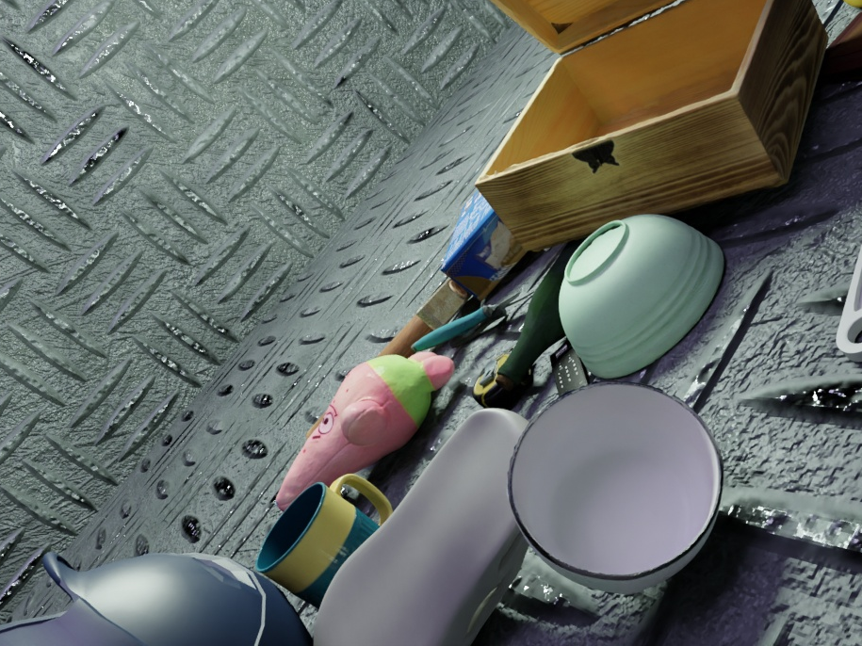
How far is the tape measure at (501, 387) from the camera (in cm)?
82.3
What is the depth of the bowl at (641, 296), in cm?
71.3
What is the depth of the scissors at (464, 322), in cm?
99.0
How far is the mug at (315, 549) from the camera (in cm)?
72.1
